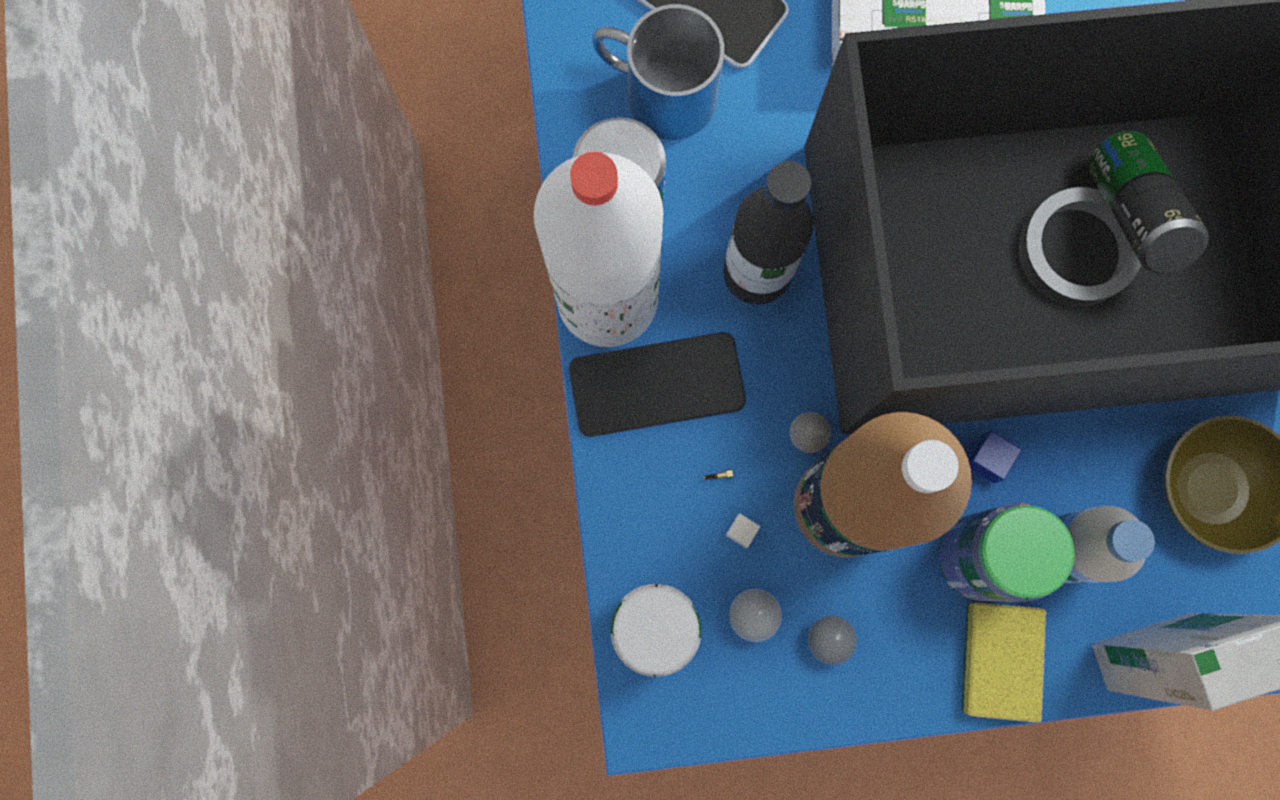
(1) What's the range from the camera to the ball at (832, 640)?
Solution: ~97.0cm
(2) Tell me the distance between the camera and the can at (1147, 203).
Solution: ~95.4cm
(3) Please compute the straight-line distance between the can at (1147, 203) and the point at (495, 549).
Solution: ~124.1cm
